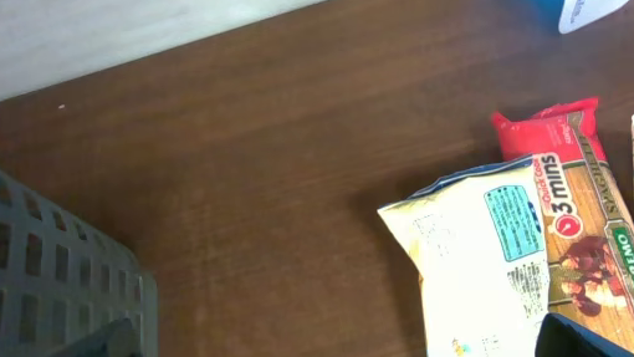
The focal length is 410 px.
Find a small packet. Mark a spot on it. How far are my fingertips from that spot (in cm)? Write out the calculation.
Where the fingertips would meet: pixel (336, 339), depth: about 9.5 cm
Small packet: pixel (465, 225), depth: about 32.5 cm
Forward = object depth - fingertip depth = 32.5 - 9.5 = 23.0 cm
Right of the fingertips: about 10.2 cm
Down from the fingertips: about -1.0 cm
Straight-line distance = sqrt(forward^2 + right^2 + down^2) = sqrt(23.0^2 + 10.2^2 + (-1.0)^2) = 25.2 cm
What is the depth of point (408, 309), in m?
0.35
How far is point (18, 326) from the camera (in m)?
0.21
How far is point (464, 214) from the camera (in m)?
0.33
